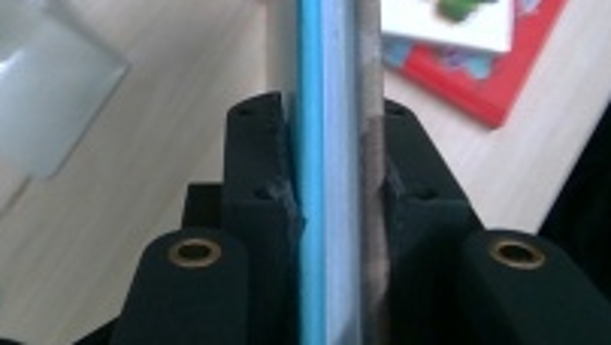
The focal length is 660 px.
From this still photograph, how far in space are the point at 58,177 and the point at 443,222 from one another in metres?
0.332

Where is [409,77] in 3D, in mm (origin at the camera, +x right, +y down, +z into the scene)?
(62, -58, 400)

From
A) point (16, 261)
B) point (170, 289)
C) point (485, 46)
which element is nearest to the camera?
point (170, 289)

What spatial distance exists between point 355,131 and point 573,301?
0.030 metres

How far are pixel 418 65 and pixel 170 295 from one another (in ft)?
1.151

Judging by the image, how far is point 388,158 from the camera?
8.8 cm

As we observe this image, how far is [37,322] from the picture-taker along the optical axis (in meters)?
0.362

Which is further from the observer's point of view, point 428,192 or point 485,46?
point 485,46

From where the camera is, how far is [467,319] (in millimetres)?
78

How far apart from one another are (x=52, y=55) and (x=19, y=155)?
0.062 metres

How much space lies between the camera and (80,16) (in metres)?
0.386

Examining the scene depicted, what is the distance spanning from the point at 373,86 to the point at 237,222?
0.024 metres

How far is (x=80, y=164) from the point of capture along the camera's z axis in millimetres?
375

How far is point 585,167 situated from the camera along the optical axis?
0.524 m

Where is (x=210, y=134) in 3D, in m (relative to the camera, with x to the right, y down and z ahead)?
(-0.057, -0.023, 0.387)

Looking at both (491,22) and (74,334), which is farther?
(491,22)

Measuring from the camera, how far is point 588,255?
49.5 cm

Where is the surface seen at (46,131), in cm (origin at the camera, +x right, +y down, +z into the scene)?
(-15.1, -2.4, 37.3)

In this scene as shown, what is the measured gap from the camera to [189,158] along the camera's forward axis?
1.259ft

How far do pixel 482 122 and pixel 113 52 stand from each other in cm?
22.8

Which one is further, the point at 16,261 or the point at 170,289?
the point at 16,261

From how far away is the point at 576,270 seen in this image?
7.3 cm

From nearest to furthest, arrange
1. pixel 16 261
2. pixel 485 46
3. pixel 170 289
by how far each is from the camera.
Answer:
pixel 170 289
pixel 16 261
pixel 485 46
